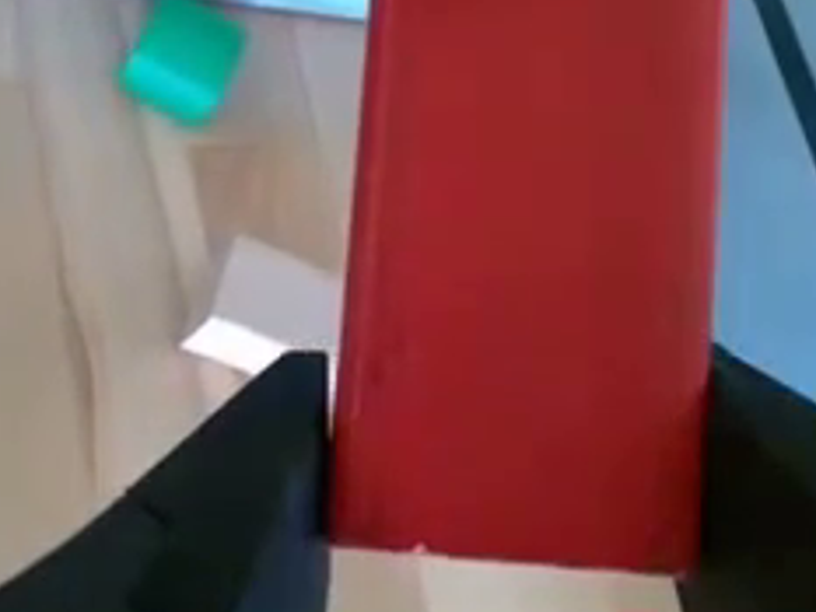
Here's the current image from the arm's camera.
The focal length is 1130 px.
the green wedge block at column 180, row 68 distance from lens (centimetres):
36
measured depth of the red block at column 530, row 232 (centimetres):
9
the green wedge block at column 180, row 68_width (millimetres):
32
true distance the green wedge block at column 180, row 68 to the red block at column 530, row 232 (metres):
0.28
